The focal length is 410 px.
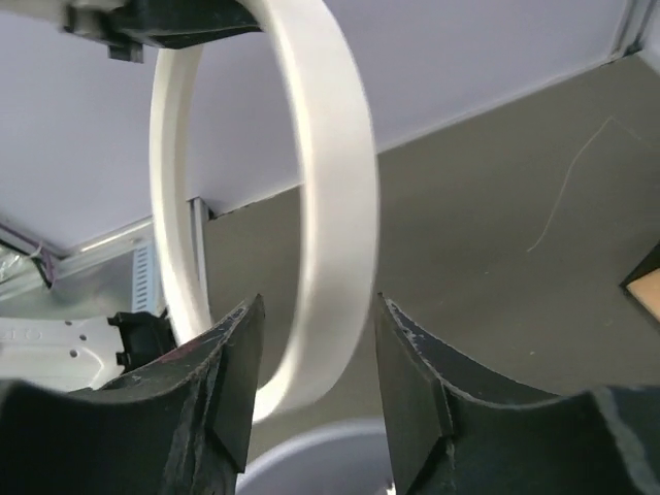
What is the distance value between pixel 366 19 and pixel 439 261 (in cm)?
31.6

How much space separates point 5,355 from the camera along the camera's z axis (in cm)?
33.2

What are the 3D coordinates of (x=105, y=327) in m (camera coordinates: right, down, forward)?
(-0.230, 0.078, 0.411)

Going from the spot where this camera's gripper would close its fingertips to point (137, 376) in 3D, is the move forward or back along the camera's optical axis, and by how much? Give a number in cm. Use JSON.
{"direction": "back", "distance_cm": 7.1}

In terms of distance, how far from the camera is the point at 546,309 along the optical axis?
0.46 meters

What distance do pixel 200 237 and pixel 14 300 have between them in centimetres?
37.1

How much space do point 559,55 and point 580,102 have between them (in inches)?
3.72

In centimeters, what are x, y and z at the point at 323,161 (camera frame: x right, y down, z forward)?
(-0.2, -3.1, 14.2)

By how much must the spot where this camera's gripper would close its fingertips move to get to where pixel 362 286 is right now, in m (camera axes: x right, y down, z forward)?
(0.016, -0.007, 0.007)

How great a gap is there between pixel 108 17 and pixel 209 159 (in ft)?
1.54

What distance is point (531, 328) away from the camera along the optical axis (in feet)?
1.48

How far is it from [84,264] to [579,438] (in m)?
0.81

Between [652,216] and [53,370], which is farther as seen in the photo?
[652,216]

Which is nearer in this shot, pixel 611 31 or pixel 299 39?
pixel 299 39

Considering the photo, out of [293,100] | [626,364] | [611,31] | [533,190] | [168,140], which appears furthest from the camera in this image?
[611,31]

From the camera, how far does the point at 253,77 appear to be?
529 millimetres

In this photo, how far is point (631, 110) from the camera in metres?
0.54

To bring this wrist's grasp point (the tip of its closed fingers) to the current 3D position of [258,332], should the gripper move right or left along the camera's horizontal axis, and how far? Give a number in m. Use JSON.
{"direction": "left", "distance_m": 0.020}

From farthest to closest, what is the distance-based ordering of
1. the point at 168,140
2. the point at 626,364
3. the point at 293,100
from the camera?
the point at 626,364, the point at 168,140, the point at 293,100

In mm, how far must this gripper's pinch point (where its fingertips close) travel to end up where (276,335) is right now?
403

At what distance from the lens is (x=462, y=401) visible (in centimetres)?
6.0

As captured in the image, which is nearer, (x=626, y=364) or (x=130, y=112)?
(x=626, y=364)

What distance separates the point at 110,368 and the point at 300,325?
0.32m

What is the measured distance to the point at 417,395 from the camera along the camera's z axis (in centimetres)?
8.5

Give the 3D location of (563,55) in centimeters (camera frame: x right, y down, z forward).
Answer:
(35.6, -29.9, 60.9)

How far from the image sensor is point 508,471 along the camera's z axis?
2.01 inches

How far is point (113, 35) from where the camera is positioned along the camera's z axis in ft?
0.60
